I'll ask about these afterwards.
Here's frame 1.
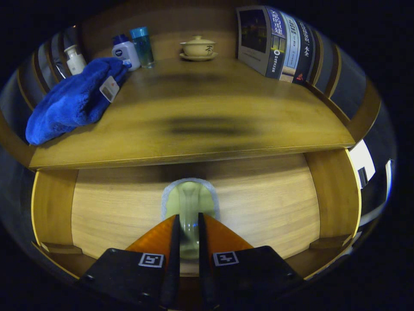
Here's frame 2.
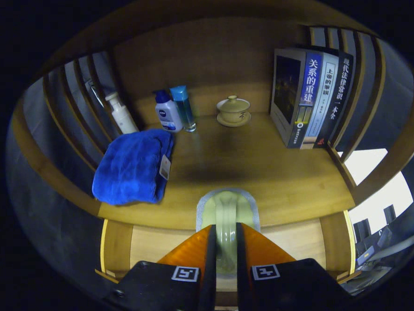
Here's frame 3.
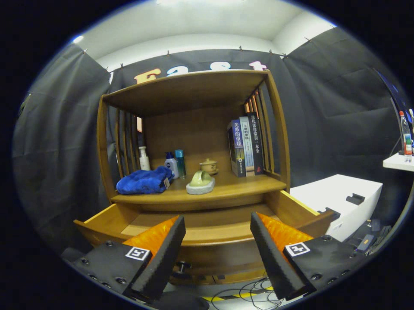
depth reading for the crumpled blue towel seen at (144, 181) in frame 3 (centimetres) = 41
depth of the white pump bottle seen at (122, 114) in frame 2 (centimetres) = 35
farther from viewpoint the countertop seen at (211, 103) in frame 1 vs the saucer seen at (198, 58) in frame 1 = saucer
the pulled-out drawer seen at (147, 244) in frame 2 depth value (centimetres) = 32
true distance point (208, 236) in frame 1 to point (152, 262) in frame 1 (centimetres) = 5
